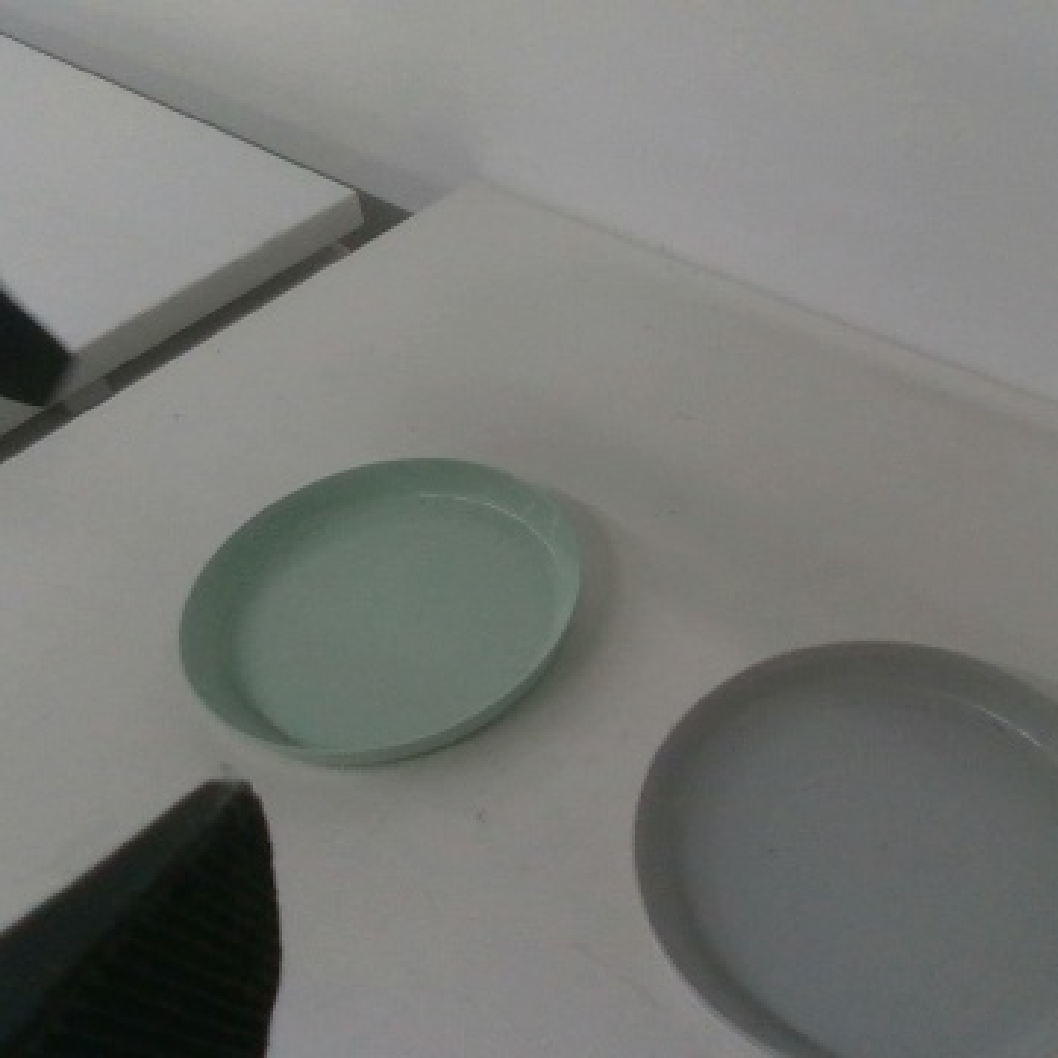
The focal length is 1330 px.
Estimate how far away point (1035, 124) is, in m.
0.601
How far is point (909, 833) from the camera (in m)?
0.514
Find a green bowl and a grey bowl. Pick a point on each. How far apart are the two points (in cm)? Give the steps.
Green bowl: pixel (389, 612), depth ≈ 62.5 cm
Grey bowl: pixel (889, 839), depth ≈ 51.3 cm
Gap across the image ≈ 22.6 cm
Depth gap = 62.5 − 51.3 = 11.2 cm
Total distance = √(gap across the image² + depth gap²) = √(22.6² + 11.2²) = 25.2 cm
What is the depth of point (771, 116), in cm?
70.6
